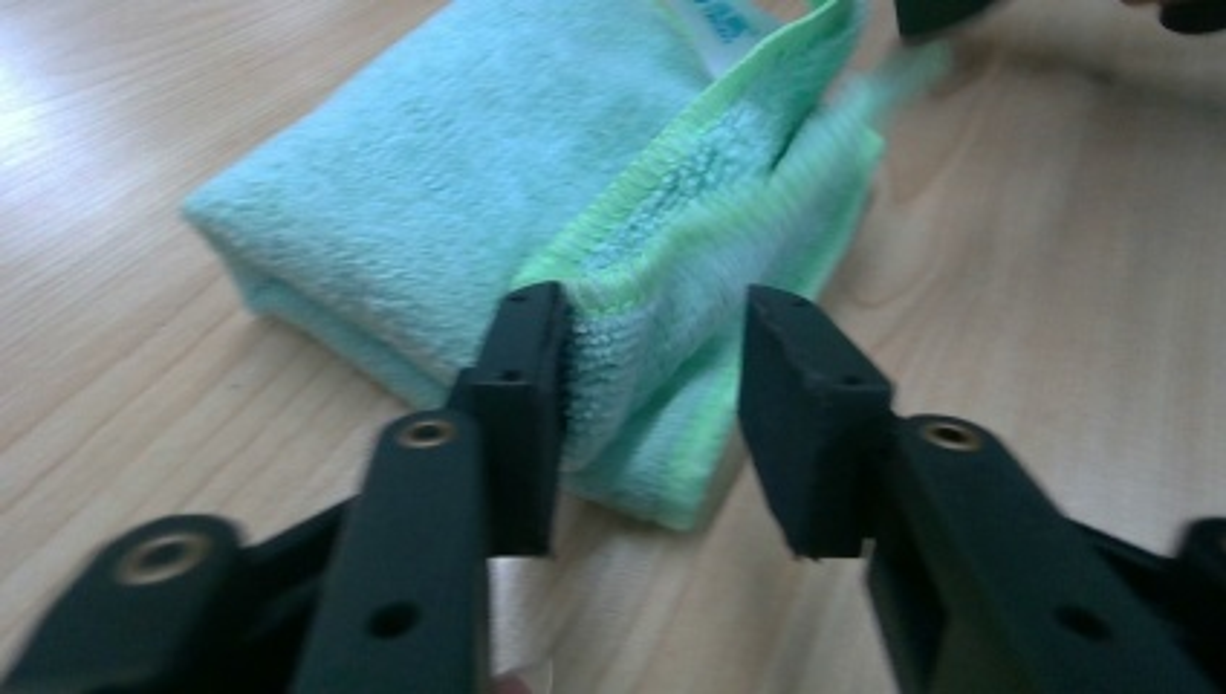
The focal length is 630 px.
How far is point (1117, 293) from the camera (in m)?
0.159
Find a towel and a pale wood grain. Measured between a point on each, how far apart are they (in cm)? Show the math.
Towel: at (579, 148), depth ≈ 14.2 cm
Pale wood grain: at (1027, 293), depth ≈ 15.7 cm
Gap across the image ≈ 11.6 cm
Depth gap = 15.7 − 14.2 = 1.5 cm
Distance = √(gap across the image² + depth gap²) = √(11.6² + 1.5²) = 11.7 cm
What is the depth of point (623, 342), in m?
0.097
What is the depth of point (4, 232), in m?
0.150
